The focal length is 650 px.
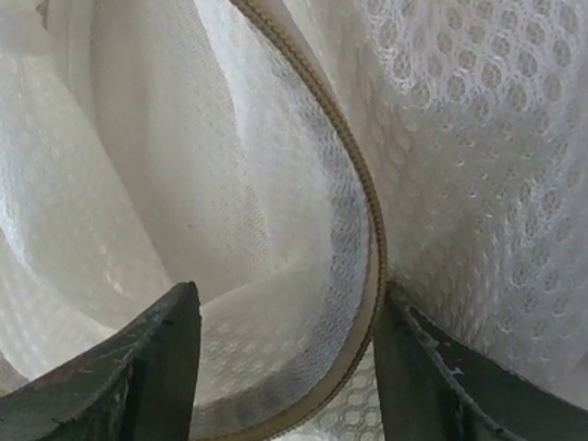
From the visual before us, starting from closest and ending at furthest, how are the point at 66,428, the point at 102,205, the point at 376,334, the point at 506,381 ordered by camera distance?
the point at 66,428
the point at 506,381
the point at 376,334
the point at 102,205

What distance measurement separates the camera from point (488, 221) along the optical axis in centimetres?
11.6

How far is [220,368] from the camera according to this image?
145 mm

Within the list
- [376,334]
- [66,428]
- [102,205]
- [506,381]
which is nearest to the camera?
[66,428]

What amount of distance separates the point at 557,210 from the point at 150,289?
0.106 meters

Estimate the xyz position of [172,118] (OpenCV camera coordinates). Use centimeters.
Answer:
(-3.2, -2.7, 17.2)

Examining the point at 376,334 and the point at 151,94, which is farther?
the point at 151,94

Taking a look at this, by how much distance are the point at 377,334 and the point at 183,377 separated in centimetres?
4.2

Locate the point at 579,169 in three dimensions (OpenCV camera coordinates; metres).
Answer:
(0.047, -0.008, 0.106)

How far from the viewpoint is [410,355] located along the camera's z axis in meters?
0.104

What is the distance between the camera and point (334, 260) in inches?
5.46

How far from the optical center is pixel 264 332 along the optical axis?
14.7 cm

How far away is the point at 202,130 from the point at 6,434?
4.29 inches

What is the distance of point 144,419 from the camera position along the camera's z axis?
0.092 m

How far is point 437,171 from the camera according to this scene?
4.65 inches

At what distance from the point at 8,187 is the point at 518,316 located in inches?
4.59

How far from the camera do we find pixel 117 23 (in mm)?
173

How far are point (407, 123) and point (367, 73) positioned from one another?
0.47 inches

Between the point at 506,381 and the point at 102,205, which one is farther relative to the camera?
the point at 102,205

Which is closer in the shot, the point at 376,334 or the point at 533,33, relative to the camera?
the point at 533,33

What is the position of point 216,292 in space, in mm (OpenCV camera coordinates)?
(-20, 19, 171)

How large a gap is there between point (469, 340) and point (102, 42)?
0.404 feet

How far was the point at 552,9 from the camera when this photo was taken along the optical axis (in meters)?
0.102
